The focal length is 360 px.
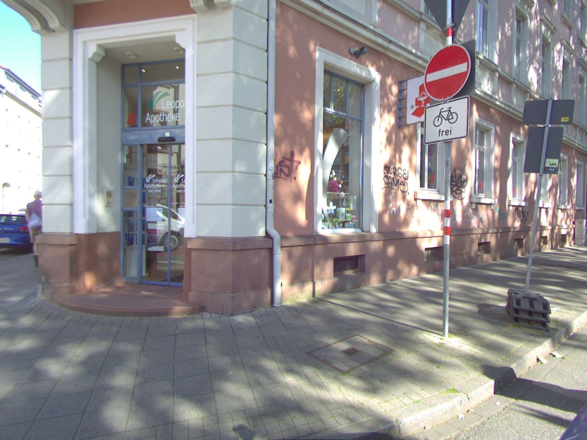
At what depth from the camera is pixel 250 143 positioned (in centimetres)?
474

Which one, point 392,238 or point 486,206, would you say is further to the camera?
point 486,206

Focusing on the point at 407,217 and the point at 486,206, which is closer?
the point at 407,217

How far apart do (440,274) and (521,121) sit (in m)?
6.49

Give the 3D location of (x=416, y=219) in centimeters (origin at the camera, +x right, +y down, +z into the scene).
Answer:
(252, 0, 731)

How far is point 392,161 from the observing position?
6.74m

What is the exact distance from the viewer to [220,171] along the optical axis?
468 centimetres

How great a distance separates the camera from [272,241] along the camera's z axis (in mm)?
4875

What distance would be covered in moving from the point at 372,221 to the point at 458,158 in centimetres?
338

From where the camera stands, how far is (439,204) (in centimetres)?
783

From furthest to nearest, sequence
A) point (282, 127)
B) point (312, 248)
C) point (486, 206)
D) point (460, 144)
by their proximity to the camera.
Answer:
1. point (486, 206)
2. point (460, 144)
3. point (312, 248)
4. point (282, 127)

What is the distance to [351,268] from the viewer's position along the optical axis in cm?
646

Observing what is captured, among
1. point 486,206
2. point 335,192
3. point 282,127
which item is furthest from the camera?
point 486,206

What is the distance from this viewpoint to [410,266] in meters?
7.07

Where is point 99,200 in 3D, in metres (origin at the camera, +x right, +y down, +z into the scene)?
(-2.90, -0.28, 5.63)

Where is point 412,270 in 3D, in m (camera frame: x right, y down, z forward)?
(2.37, 0.95, 7.10)

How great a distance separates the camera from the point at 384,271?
6.52 meters

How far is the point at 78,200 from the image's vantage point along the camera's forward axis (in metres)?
5.42

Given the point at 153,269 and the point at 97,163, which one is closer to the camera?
the point at 97,163

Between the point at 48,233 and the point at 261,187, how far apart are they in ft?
10.6

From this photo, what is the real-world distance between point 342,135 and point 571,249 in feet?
36.8

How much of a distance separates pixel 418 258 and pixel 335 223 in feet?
5.95

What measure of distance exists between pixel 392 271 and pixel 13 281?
275 inches
